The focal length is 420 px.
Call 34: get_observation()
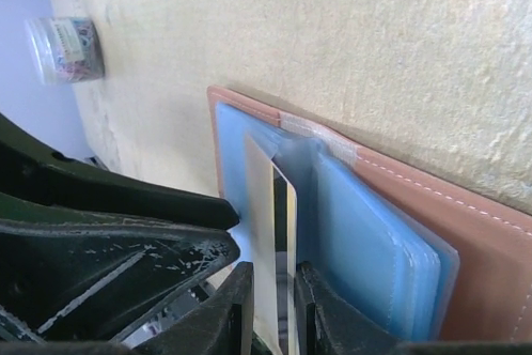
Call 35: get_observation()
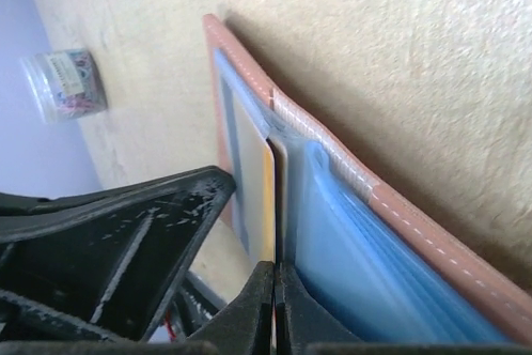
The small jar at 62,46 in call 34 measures 59 mm across.
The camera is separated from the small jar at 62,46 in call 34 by 373 mm.
